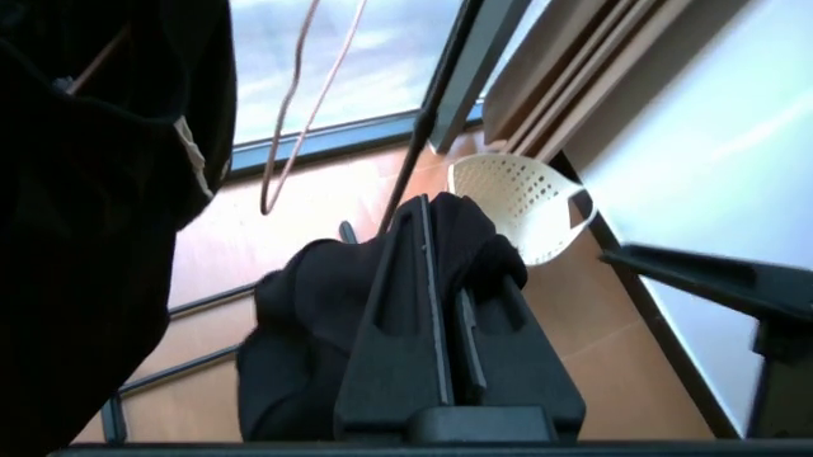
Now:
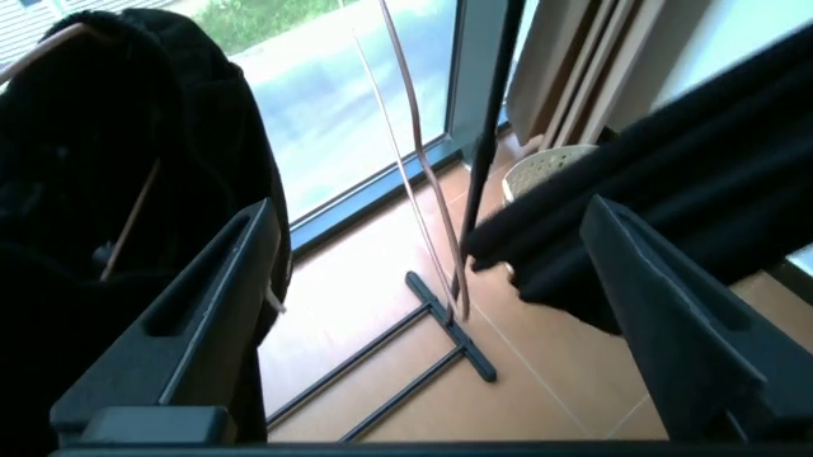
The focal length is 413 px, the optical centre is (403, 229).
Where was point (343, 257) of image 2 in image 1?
[289, 189]
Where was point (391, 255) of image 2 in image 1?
[334, 202]
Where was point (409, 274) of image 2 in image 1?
[344, 224]
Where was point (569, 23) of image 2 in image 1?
[555, 47]
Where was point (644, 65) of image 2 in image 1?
[609, 109]
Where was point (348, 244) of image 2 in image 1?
[298, 179]
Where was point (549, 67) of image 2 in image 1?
[527, 81]
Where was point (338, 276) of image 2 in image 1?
[279, 204]
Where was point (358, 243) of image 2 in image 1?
[308, 181]
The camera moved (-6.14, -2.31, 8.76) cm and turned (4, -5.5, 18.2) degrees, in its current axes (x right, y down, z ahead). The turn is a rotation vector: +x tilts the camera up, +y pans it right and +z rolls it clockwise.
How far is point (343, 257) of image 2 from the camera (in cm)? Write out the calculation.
In image 1: (289, 189)
Lens distortion: small
With the camera's turn undone = (289, 189) rotated by (-4, 5.5, -18.2) degrees = (328, 249)
Shift in x = 328 - 343 = -15 px
Pixels from centre = 328 - 403 = -75 px
Depth = (focal length * move right - pixels from centre * move ahead) / shift = (413 * (-6.14) - (-75) * 8.76) / (-15) = (-2535.82 - (-657)) / (-15) = -1878.82 / (-15) = 125.3 cm
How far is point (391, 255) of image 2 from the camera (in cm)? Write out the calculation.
In image 1: (334, 202)
Lens distortion: small
With the camera's turn undone = (334, 202) rotated by (-4, 5.5, -18.2) degrees = (373, 247)
Shift in x = 373 - 391 = -18 px
Pixels from centre = 373 - 403 = -30 px
Depth = (focal length * move right - pixels from centre * move ahead) / shift = (413 * (-6.14) - (-30) * 8.76) / (-18) = (-2535.82 - (-262.8)) / (-18) = -2273.02 / (-18) = 126.3 cm
